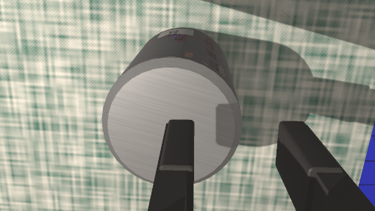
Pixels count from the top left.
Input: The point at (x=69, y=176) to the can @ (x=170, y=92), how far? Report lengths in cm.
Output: 19.1
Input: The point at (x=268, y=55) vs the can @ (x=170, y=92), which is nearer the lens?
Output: can @ (x=170, y=92)
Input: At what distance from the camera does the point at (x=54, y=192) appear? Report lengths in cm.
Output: 33.5
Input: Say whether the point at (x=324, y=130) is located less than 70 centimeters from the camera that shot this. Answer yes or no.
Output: yes
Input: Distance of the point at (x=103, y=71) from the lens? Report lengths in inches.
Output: 11.5
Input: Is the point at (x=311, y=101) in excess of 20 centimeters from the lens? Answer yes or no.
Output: yes
